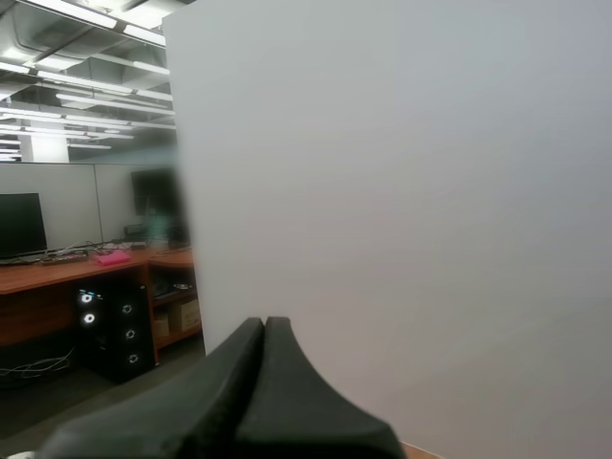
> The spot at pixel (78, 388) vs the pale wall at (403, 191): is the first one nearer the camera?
nope
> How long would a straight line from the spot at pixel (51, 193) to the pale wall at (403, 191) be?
approximately 3.10 metres
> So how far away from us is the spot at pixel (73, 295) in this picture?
approximately 2.52 metres
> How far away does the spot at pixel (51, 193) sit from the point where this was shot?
approximately 2.80 metres
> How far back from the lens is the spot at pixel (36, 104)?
approximately 4.40 metres
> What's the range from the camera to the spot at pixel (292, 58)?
approximately 0.61 metres
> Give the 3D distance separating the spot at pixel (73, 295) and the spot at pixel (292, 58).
approximately 2.58 metres
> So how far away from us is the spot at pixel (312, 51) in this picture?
approximately 0.58 metres
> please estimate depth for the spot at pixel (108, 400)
approximately 2.17 metres
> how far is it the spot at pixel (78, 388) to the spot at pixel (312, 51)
approximately 2.57 metres
